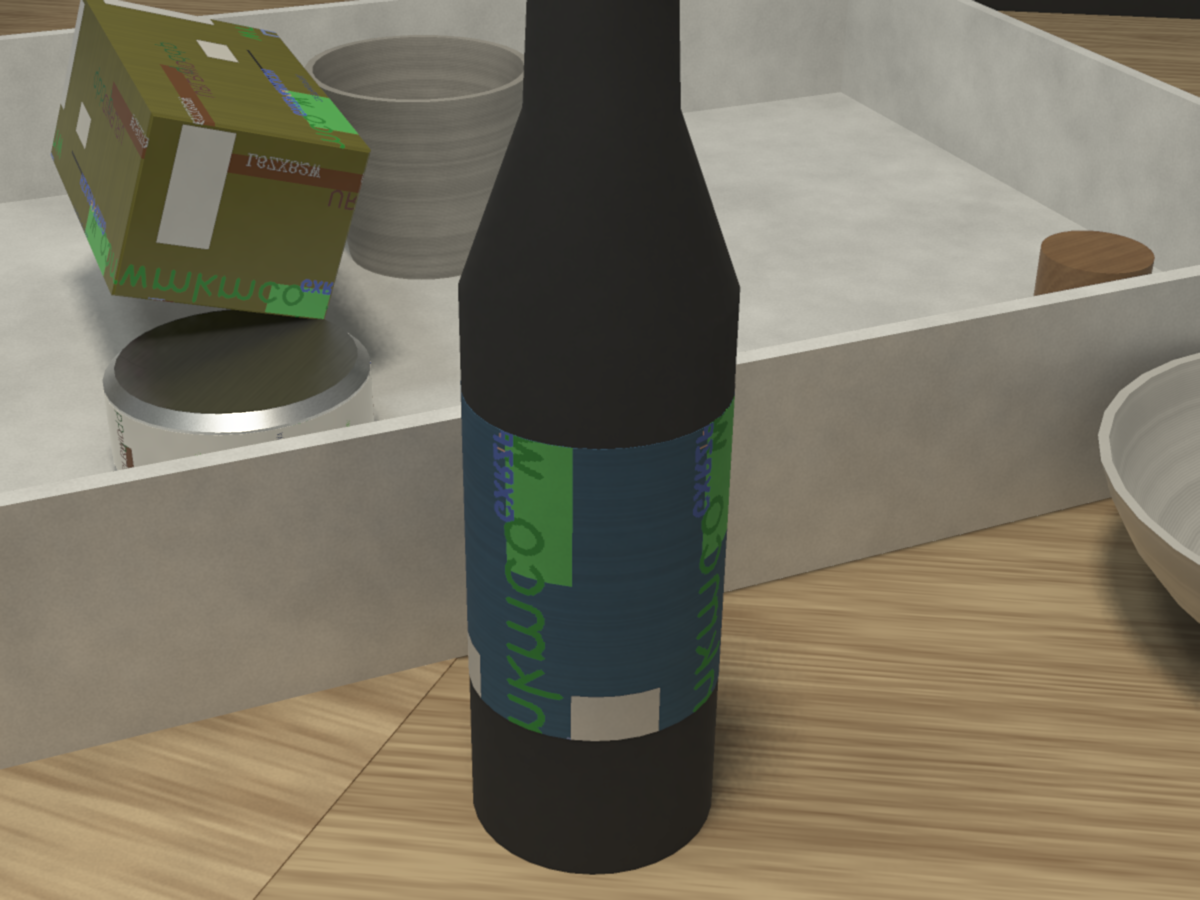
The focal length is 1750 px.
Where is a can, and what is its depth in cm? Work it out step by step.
Location: (232, 385)
Endpoints: (105, 402), (367, 352)
Span in the image = √((367 - 105)² + (402 - 352)²) = 267 px
Real span ≈ 8.4 cm
Depth = focal length × real span / span in the image = 1750 × 8.4 / 267 = 55.1 cm
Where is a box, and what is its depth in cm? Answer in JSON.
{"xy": [204, 162], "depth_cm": 54.3}
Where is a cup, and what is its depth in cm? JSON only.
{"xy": [423, 143], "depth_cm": 66.6}
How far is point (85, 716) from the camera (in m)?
0.444
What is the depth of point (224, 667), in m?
0.455
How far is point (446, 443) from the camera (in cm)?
45.1
